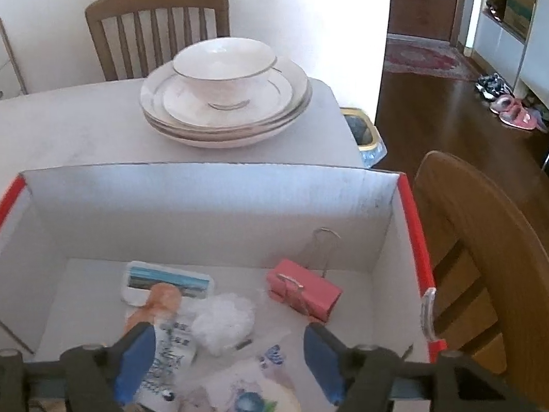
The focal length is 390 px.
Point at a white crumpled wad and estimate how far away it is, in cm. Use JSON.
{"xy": [226, 316], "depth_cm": 26.5}
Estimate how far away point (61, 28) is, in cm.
106.4
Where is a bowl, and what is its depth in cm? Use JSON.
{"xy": [221, 72], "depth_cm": 40.0}
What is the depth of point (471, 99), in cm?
187.4
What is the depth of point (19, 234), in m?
0.264
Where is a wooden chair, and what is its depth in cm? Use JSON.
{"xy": [157, 27], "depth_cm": 104.7}
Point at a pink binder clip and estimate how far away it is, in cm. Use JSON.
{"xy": [303, 288], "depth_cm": 26.8}
